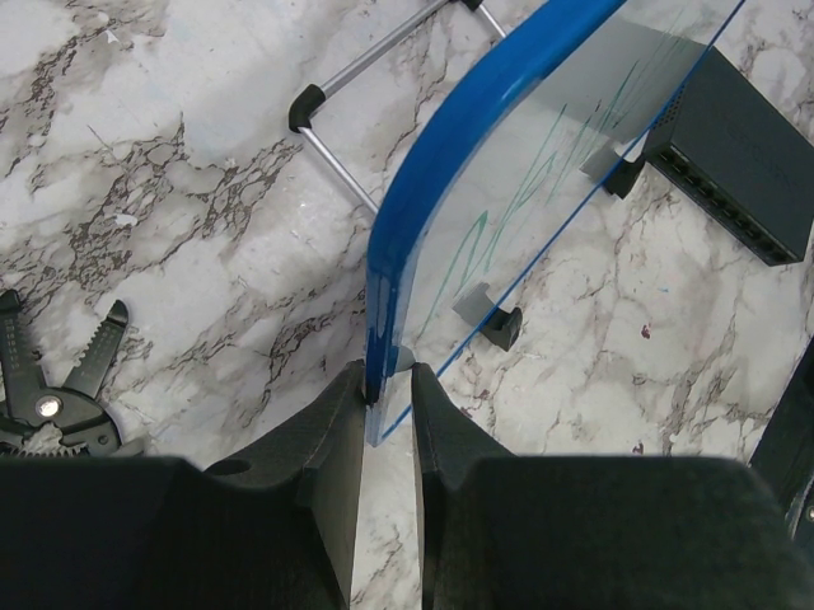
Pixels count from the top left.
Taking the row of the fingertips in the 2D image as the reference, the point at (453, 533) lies below it.
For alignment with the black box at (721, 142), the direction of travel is right.
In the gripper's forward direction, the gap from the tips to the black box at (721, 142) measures 23.8 cm.
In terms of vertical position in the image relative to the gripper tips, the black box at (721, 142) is further up.
